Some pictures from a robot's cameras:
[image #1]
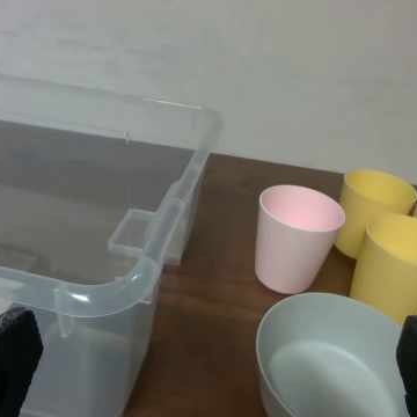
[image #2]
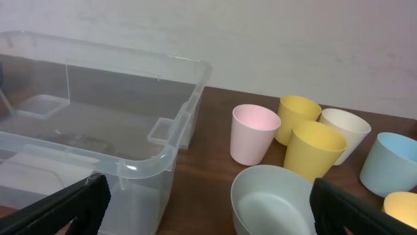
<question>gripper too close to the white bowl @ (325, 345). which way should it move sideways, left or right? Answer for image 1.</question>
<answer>Left</answer>
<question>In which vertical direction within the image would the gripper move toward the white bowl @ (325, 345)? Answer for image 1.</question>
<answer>Down</answer>
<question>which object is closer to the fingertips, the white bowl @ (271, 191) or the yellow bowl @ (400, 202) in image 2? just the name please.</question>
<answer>The white bowl</answer>
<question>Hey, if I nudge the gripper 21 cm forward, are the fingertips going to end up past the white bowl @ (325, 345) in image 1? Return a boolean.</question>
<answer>True</answer>
